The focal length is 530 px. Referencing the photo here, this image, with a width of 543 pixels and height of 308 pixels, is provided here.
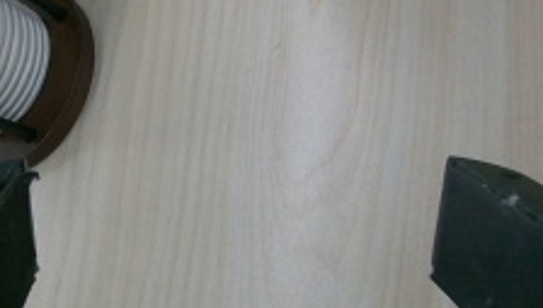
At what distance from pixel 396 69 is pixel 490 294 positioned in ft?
0.413

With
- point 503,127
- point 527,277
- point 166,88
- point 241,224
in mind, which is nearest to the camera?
point 527,277

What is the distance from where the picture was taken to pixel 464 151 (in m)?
0.187

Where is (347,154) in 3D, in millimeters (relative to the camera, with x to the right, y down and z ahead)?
(27, 0, 201)

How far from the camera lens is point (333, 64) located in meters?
0.211

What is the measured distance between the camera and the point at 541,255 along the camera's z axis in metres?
0.079

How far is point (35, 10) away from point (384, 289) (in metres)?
0.214

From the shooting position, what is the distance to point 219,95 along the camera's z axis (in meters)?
0.226

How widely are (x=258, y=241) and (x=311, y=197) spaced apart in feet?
0.087

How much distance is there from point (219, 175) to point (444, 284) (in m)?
0.128

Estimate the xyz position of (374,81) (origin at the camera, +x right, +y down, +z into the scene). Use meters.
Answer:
(0.037, -0.027, 0.204)

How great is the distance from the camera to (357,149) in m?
0.200

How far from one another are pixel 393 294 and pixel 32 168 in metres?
0.180

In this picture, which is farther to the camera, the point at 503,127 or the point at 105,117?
the point at 105,117

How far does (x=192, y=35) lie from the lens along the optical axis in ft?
0.782

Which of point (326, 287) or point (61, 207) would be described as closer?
point (326, 287)

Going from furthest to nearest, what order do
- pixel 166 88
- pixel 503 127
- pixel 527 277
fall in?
1. pixel 166 88
2. pixel 503 127
3. pixel 527 277

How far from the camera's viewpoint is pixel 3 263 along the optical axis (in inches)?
3.10

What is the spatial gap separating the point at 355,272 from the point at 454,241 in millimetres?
95

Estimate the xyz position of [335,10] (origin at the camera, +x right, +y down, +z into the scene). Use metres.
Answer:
(0.025, -0.058, 0.216)

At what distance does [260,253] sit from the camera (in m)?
0.203

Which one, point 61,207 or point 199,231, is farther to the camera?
point 61,207

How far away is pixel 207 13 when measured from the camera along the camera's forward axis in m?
0.238
